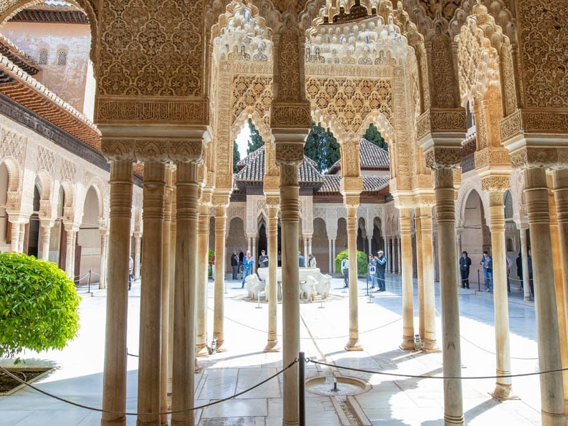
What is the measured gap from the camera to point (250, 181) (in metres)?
21.0

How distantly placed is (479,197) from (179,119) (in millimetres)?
15307

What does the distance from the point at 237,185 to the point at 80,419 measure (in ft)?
57.1

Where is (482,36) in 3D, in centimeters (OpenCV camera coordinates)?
(202, -180, 480)

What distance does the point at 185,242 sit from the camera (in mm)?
3921

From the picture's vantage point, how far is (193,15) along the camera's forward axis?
3.86 m

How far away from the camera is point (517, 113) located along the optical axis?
3995 millimetres

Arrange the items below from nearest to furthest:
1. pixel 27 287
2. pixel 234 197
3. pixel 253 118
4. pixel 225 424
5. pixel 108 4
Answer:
pixel 108 4
pixel 225 424
pixel 27 287
pixel 253 118
pixel 234 197

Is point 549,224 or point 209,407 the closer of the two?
point 549,224

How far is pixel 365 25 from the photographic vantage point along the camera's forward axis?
6.83 meters

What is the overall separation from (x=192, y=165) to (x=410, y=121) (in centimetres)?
462

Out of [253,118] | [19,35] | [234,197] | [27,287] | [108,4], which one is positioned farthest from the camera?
[234,197]

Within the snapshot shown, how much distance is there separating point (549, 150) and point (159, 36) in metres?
3.35

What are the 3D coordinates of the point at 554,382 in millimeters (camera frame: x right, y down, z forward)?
(2142, 1338, 3879)

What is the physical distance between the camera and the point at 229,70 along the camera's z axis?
726cm

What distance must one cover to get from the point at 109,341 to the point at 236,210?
21.4 m

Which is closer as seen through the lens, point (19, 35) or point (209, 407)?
point (209, 407)

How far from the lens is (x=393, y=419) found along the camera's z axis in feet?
15.3

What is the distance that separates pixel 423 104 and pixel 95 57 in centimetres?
282

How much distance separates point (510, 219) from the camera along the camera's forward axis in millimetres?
15783

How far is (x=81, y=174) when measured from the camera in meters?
15.4

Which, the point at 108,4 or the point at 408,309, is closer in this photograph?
the point at 108,4

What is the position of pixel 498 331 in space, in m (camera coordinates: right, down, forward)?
(2.41, 1.32, 5.46)
